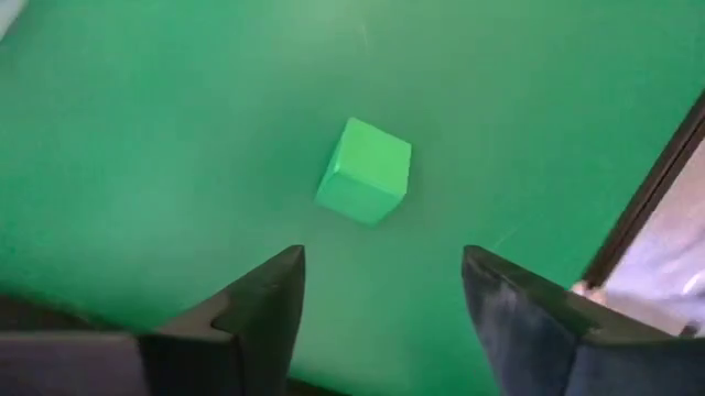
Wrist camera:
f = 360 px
* **estimated depth of the small green cube-shaped block @ column 366, row 179:** 152 mm
* **the small green cube-shaped block @ column 366, row 179 physical width:** 35 mm
